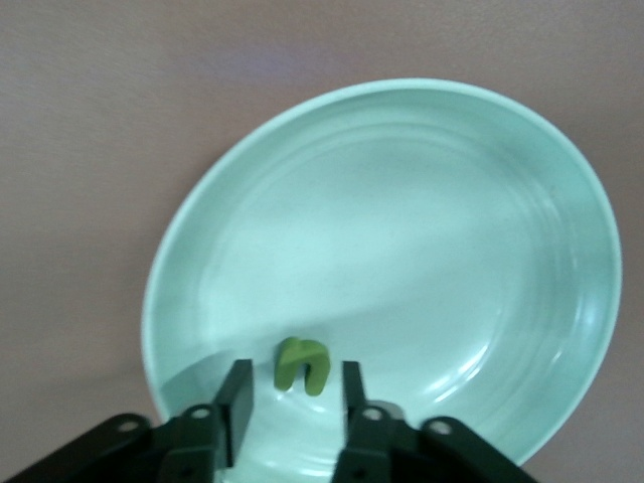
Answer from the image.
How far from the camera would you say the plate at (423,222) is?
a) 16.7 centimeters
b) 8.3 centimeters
a
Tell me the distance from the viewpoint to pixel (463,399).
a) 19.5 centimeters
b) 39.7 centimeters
a
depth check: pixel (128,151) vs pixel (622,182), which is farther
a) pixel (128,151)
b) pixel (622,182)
b
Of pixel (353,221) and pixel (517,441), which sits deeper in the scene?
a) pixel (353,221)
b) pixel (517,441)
b
